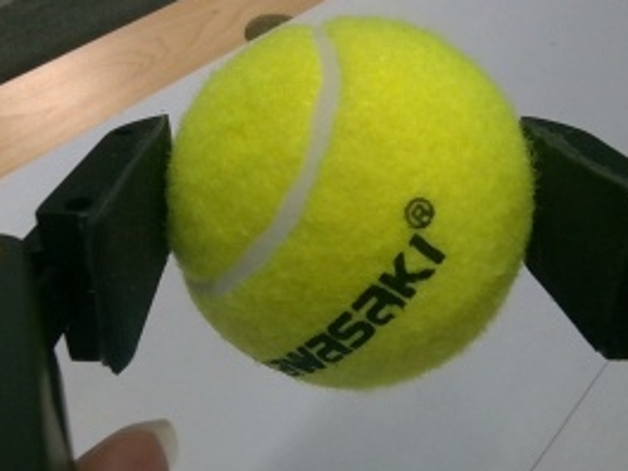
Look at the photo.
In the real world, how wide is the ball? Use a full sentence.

The ball is approximately 6.6 centimetres in width.

